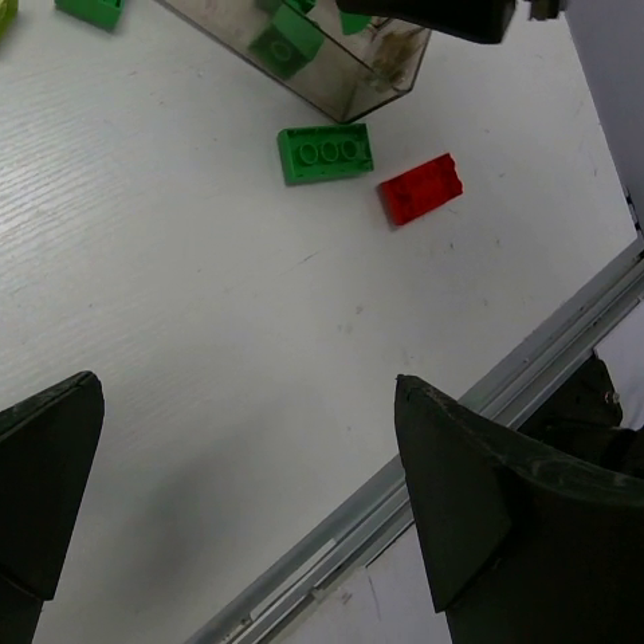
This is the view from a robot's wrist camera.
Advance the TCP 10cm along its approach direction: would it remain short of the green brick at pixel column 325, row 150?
Yes.
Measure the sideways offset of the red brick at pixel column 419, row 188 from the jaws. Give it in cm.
right: 11.0
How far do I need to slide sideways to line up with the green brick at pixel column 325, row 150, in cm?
right: 4.3
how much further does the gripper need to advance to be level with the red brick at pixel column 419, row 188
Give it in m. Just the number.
0.222
